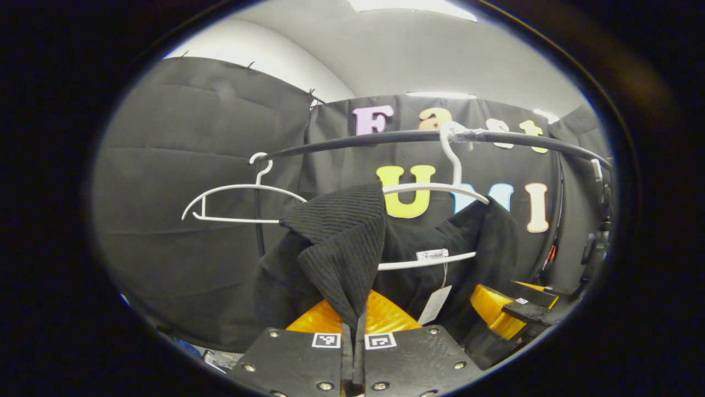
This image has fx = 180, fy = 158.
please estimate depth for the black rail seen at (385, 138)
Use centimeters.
26.2
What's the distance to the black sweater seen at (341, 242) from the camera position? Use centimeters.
10.7
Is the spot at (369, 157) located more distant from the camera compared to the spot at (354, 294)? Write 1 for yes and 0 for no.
1
